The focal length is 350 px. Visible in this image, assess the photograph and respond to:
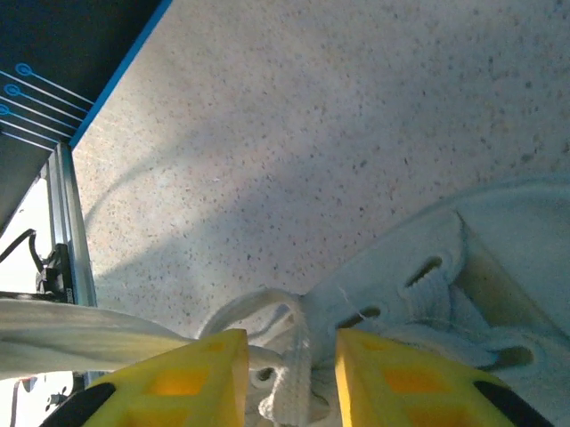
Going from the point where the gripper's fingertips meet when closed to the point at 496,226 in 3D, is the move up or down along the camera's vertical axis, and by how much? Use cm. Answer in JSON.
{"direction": "up", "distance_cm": 3.1}

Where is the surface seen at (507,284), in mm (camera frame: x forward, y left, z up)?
(116, -74, -23)

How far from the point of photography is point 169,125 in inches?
14.73

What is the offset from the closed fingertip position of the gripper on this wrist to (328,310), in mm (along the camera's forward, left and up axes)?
(44, -15, -2)

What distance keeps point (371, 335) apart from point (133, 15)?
0.589 meters

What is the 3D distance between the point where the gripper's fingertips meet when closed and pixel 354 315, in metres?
0.046

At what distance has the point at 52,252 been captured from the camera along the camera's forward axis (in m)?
0.449

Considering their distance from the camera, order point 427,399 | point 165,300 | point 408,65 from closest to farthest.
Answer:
point 427,399, point 408,65, point 165,300

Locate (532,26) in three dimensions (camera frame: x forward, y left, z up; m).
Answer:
(0.179, -0.128, 0.099)

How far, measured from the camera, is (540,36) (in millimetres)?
176

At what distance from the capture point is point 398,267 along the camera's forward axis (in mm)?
140

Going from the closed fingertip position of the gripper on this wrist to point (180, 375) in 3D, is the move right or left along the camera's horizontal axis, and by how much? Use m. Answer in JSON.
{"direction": "left", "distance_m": 0.023}

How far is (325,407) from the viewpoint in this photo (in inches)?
4.54

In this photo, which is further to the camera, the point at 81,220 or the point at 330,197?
the point at 81,220

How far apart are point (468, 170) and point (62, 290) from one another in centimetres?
43.8

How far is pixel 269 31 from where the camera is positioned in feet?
1.024

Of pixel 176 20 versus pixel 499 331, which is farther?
pixel 176 20

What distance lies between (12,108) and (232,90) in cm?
41.0

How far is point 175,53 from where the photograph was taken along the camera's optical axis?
1.340ft

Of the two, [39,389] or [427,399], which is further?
[39,389]

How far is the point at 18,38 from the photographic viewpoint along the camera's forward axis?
46.5cm

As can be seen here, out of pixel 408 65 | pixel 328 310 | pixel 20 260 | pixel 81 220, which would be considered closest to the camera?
pixel 328 310

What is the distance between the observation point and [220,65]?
1.134ft

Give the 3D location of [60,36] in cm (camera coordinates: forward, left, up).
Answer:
(48.4, 31.7, 25.4)

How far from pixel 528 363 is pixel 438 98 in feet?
0.488

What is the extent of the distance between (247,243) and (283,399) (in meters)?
0.161

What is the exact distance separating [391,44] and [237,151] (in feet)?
0.466
